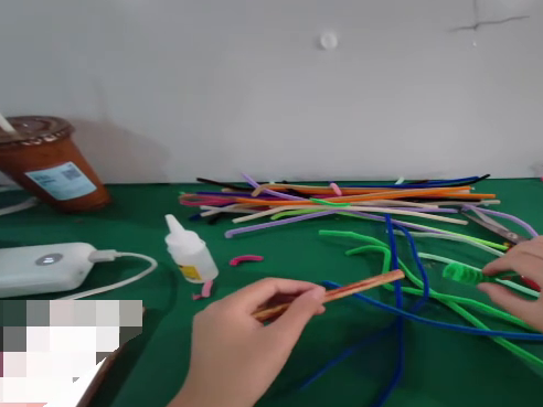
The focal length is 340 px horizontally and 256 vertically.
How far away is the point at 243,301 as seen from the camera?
236 millimetres

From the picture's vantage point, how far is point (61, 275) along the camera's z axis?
0.396 meters

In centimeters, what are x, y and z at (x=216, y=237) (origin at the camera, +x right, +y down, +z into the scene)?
(-6.0, 5.5, 45.2)

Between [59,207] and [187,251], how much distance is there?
277mm

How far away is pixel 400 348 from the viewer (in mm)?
239

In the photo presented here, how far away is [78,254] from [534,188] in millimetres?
576

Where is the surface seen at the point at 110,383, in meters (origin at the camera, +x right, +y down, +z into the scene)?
(-0.114, 0.176, 0.282)

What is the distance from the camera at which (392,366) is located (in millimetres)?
227

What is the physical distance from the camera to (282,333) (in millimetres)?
217

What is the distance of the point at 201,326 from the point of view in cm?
23.3

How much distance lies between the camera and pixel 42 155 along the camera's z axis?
498 millimetres

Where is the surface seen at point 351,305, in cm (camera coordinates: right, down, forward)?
(6.6, 11.9, 29.0)

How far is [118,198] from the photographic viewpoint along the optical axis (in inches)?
22.72

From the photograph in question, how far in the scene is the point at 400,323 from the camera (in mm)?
263
